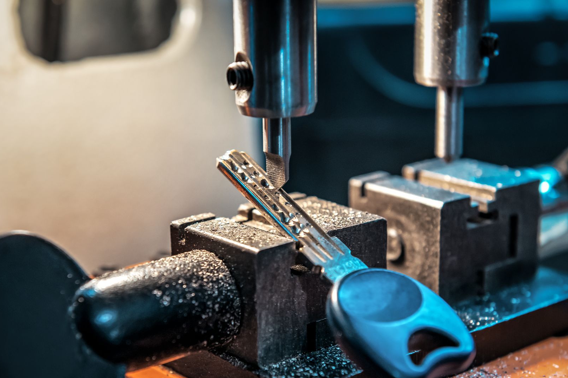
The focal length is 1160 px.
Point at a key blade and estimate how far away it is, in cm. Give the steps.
Pixel: (287, 215)
Edges: (223, 155), (347, 272)
Apparent size = √((347 - 223)² + (272 - 155)²) = 170 px
Real size ≈ 3.6 cm
Depth = focal length · real size / apparent size = 1160 · 3.6 / 170 = 24.6 cm
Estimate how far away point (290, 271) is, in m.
0.242
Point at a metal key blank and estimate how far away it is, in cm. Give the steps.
Pixel: (361, 291)
Edges: (221, 157), (447, 374)
Apparent size = √((447 - 221)² + (374 - 157)²) = 313 px
Real size ≈ 6.0 cm
Depth = focal length · real size / apparent size = 1160 · 6.0 / 313 = 22.2 cm
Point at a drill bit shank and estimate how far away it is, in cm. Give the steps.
Pixel: (277, 150)
Edges: (276, 118), (279, 188)
Apparent size = √((279 - 276)² + (188 - 118)²) = 70 px
Real size ≈ 1.5 cm
Depth = focal length · real size / apparent size = 1160 · 1.5 / 70 = 24.9 cm
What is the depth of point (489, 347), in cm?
26.7
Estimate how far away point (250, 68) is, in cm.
23.3
